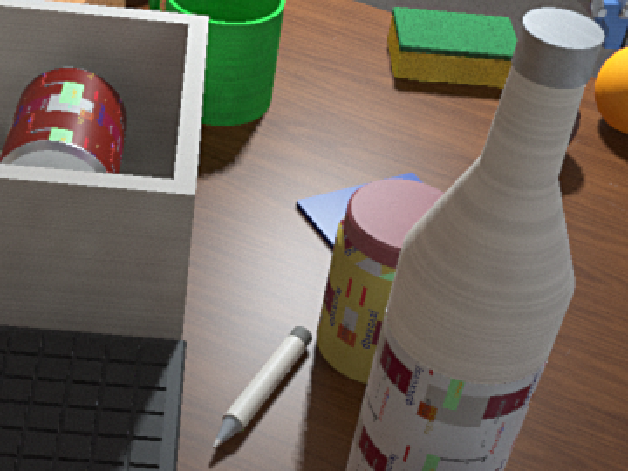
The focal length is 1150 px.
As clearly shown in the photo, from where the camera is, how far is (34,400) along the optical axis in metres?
0.627

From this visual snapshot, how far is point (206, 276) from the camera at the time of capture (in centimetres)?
75.4

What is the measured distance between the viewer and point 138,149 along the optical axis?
829 millimetres

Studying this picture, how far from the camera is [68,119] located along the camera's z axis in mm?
694

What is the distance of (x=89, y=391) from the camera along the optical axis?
638 millimetres

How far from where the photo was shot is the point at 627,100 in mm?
926

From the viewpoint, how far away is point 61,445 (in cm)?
60.5

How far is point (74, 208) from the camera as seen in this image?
2.053ft
